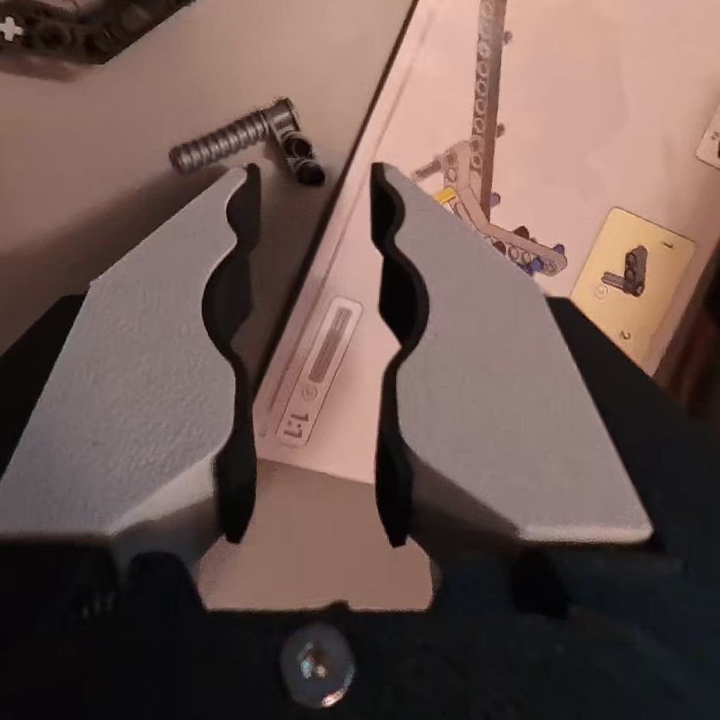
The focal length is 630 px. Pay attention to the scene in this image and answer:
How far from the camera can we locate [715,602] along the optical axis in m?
0.066

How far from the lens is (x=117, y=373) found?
0.080 meters

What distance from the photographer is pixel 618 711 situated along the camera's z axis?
0.182 ft

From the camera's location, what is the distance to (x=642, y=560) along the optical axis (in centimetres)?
6.9

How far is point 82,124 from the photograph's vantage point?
0.142m

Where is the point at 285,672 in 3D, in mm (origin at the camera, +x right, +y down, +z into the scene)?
(-6, 24, 56)

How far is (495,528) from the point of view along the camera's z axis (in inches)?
2.77

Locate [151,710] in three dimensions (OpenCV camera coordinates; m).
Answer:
(-0.016, 0.025, 0.053)

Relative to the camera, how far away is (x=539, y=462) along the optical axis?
0.247 ft

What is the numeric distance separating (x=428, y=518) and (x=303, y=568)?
0.147m

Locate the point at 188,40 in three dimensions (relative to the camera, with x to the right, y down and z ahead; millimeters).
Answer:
(-43, -80, 140)

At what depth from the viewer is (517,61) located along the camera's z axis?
16.7cm

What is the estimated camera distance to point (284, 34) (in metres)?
0.147
